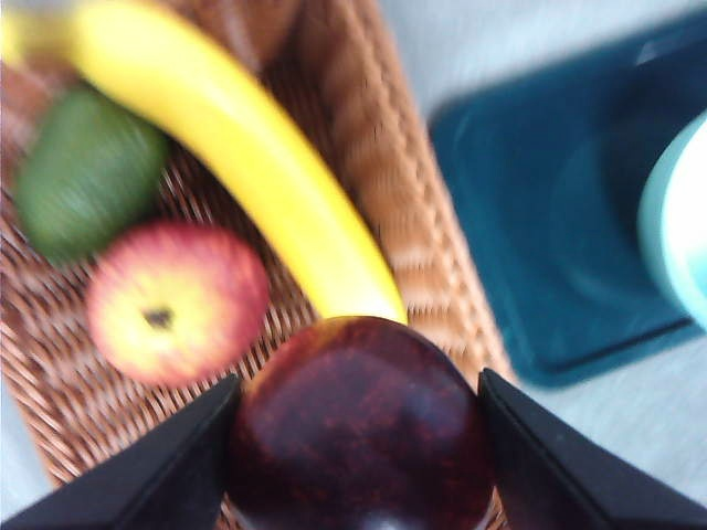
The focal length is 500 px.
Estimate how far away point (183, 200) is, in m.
0.254
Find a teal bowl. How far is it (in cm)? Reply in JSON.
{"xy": [658, 237], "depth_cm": 25.0}
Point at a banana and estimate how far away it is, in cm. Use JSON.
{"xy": [144, 55], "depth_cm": 18.8}
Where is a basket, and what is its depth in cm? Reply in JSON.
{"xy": [335, 74], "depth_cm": 22.0}
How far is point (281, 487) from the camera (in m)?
0.093
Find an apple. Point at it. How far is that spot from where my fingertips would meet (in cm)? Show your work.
Where the fingertips would meet: at (365, 386), depth ≈ 12.3 cm
Apple: at (178, 295), depth ≈ 19.3 cm
Forward = object depth − fingertip depth = 19.3 − 12.3 = 7.0 cm
Right of the fingertips ≈ -7.2 cm
Down from the fingertips ≈ -1.8 cm
Total distance = √(forward² + right² + down²) = √(7.0² + (-7.2)² + (-1.8)²) = 10.2 cm
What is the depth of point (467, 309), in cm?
20.6
